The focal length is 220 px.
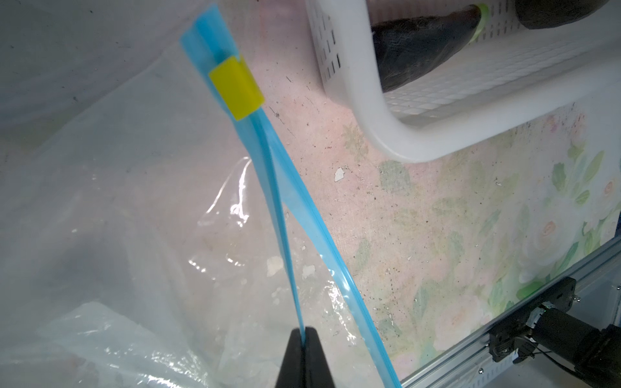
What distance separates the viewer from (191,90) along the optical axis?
0.15m

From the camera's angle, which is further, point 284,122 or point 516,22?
point 516,22

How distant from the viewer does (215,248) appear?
0.604ft

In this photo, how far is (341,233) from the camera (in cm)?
22.1

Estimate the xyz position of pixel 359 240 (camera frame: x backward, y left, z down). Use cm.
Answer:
(-23.0, -6.0, 2.9)

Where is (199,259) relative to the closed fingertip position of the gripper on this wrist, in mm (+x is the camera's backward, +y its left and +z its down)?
(-88, 85, -14)

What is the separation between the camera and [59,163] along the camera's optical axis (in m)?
0.14

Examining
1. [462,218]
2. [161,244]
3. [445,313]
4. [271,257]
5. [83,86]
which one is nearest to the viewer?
[83,86]

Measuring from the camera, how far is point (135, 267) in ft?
0.55

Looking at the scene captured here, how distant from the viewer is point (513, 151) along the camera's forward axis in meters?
0.27

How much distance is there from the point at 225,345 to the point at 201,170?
0.512ft

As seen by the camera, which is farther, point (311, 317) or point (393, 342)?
point (393, 342)

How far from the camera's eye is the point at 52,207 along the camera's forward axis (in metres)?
0.14

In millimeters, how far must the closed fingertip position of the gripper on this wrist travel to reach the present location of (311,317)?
152

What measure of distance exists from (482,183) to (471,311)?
18.6 centimetres

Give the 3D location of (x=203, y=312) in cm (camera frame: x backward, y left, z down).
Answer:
(-19.5, 8.8, 8.4)

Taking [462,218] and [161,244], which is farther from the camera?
[462,218]

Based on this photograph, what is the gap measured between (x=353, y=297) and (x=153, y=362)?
0.655 ft

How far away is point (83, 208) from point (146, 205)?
0.04m

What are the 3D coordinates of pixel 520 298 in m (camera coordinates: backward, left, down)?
(-0.364, -0.366, 0.135)

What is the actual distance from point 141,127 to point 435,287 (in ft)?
1.15

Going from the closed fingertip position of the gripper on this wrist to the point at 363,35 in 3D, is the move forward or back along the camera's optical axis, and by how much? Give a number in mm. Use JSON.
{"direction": "back", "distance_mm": 18}

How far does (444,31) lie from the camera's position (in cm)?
15.5

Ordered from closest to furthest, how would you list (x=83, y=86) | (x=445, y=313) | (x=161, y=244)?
(x=83, y=86) → (x=161, y=244) → (x=445, y=313)

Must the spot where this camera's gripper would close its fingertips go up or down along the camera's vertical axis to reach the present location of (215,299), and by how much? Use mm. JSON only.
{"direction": "down", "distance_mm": 22}

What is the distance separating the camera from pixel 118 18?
5.19 inches

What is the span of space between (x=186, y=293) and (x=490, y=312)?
43.8 cm
